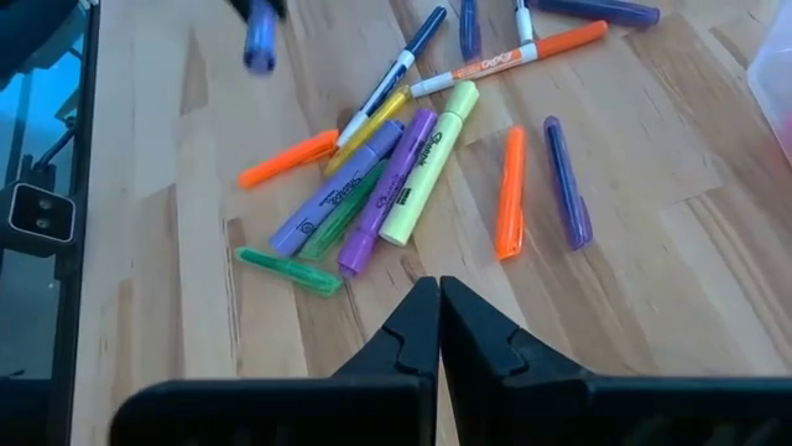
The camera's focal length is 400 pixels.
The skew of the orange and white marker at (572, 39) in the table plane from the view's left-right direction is 8 deg.
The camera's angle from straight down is 28 deg.
